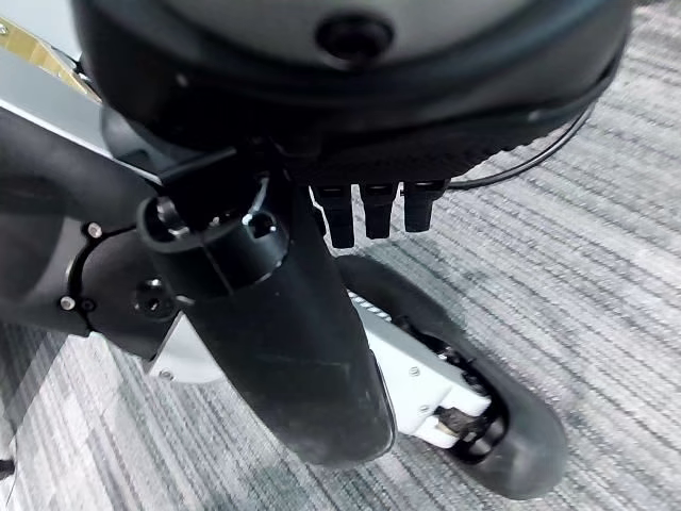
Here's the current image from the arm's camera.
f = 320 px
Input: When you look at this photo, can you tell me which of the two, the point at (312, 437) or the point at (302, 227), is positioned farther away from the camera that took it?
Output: the point at (312, 437)
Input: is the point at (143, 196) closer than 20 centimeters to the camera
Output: yes
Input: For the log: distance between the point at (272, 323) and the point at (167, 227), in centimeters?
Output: 3 centimeters
